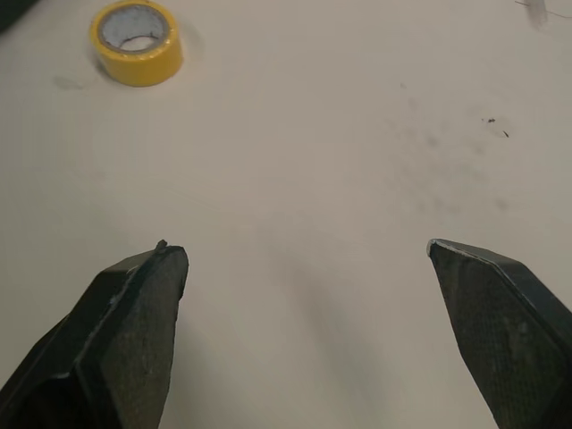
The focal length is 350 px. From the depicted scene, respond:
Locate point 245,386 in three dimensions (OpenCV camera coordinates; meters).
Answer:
(-0.015, 0.063, 0.127)

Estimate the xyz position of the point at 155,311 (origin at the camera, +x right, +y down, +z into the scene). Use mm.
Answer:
(-28, 21, 74)

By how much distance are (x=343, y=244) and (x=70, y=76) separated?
168 millimetres

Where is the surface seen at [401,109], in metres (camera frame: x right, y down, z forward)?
(0.064, -0.058, 0.194)

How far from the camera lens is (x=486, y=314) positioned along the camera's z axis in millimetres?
73

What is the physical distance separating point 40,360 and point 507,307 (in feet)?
0.271

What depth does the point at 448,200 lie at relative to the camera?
175 mm

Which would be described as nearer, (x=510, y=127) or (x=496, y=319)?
(x=496, y=319)

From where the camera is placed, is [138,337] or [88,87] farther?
[88,87]

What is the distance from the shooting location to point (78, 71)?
0.615ft

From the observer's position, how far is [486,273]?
0.073 meters

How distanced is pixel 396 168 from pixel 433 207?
2.7 centimetres

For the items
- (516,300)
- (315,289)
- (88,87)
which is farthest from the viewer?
(88,87)

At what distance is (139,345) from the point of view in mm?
66

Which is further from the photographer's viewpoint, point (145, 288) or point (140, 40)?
point (140, 40)

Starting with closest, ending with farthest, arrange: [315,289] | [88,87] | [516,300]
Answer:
[516,300] → [315,289] → [88,87]

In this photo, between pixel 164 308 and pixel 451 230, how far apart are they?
14.0cm

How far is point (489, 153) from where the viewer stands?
18.8cm

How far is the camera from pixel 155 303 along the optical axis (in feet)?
0.244

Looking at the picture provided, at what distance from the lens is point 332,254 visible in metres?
0.157

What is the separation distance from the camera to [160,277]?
0.079 m

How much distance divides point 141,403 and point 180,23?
0.676ft
